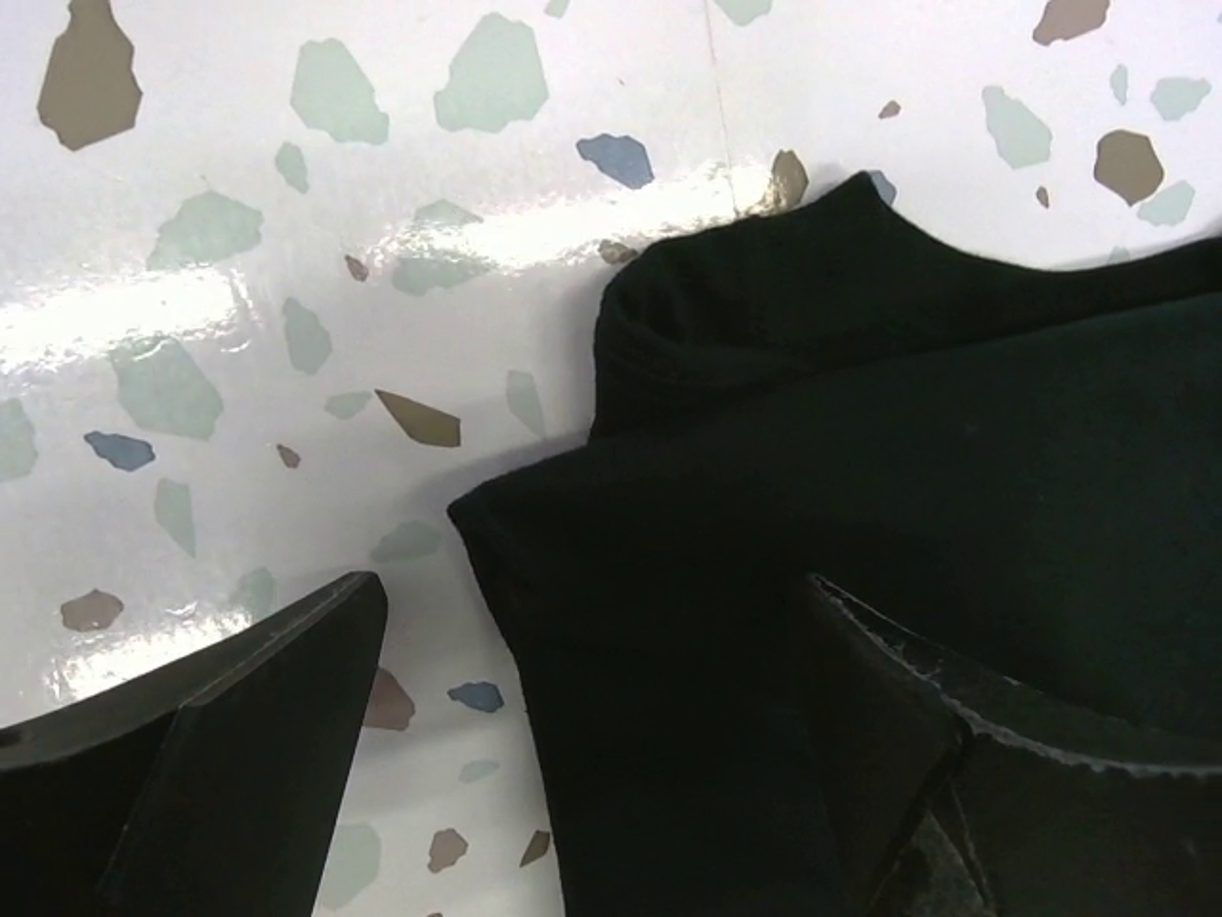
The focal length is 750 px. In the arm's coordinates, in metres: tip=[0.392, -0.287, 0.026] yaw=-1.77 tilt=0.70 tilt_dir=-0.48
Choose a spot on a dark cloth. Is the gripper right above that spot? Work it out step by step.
Dark cloth: at (957, 434)
Going straight down, the gripper lands at: (582, 587)
Offset right in the image ≈ 0.080 m
Offset up in the image ≈ 0.029 m
Image right, in the arm's axes = (cos(yaw), sin(yaw)) = (cos(-1.77), sin(-1.77)) = (-0.198, -0.980)
Image up, in the arm's axes = (-sin(yaw), cos(yaw)) = (0.980, -0.198)
Move = offset right × image right + offset up × image up = 0.080 × (-0.198, -0.980) + 0.029 × (0.980, -0.198) = (0.013, -0.084) m
Target = tip + move = (0.392, -0.287) + (0.013, -0.084) = (0.405, -0.371) m
Distance to move = √(0.013² + (-0.084)²) = 0.085 m
Lined up (within 0.02 m)? 0.085 ≥ 0.02, so no
